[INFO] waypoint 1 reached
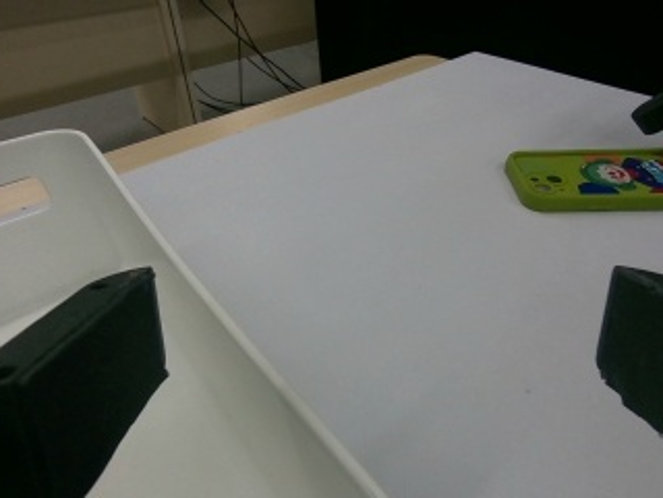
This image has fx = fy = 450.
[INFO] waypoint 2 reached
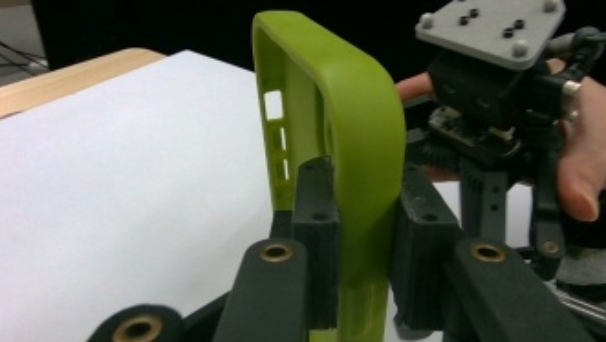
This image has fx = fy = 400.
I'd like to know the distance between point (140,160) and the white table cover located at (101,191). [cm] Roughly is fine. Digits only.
5
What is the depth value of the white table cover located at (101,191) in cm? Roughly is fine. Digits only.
33
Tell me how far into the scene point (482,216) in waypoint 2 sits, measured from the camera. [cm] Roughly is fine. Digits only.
18
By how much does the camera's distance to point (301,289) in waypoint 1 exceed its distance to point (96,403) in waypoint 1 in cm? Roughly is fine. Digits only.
20
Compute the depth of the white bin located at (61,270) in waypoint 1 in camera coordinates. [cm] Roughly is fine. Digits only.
28
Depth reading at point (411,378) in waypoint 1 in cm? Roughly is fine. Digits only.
22
